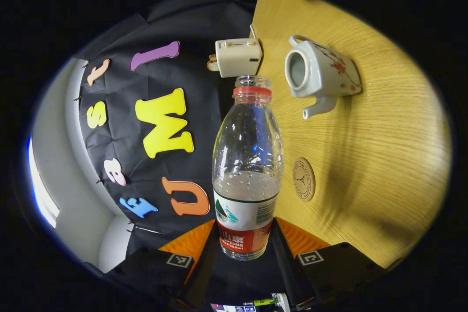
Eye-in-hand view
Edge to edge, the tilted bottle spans 0.05 m.
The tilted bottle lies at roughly 0.10 m from the camera.
